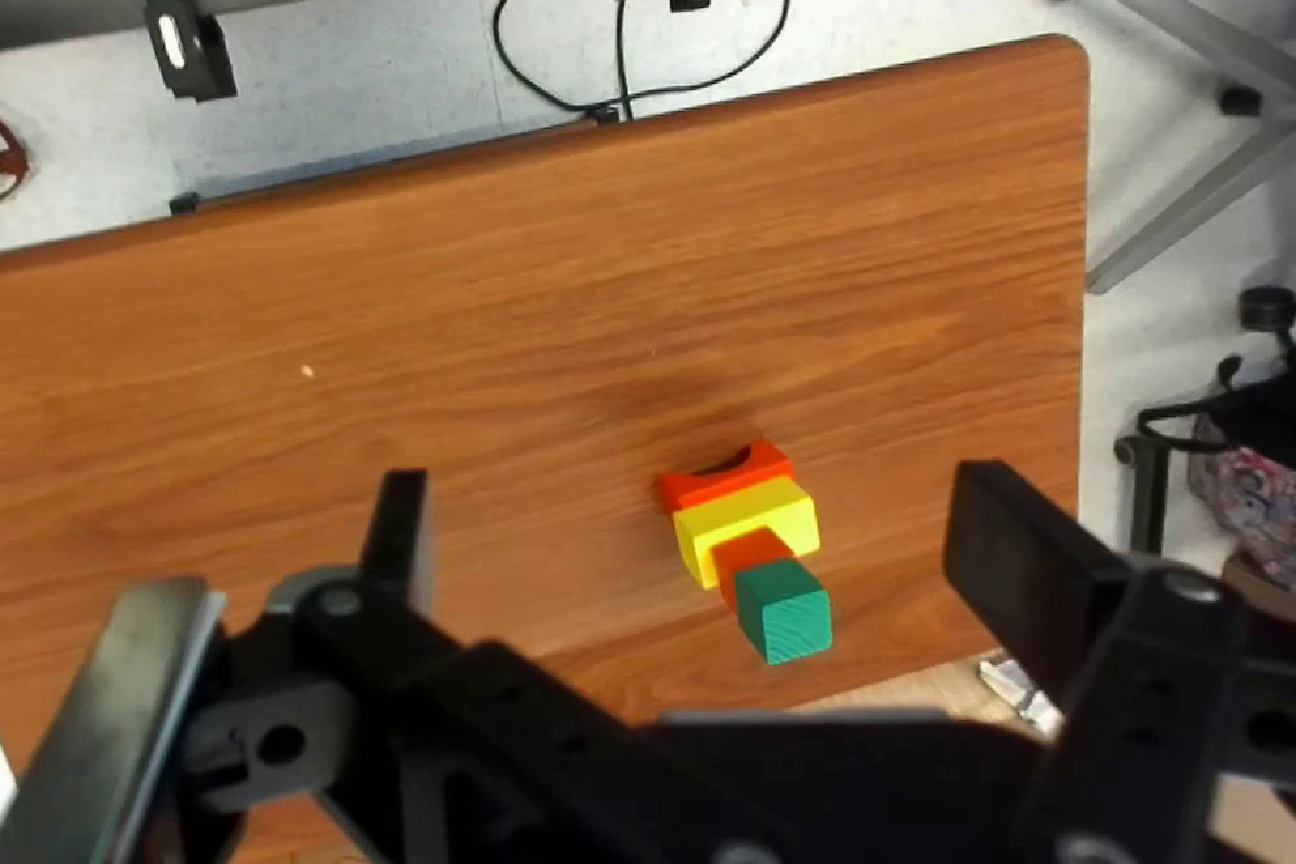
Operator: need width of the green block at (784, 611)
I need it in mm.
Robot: That'd be about 41mm.
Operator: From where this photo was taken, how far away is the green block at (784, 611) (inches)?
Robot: I'd say 16.3in.
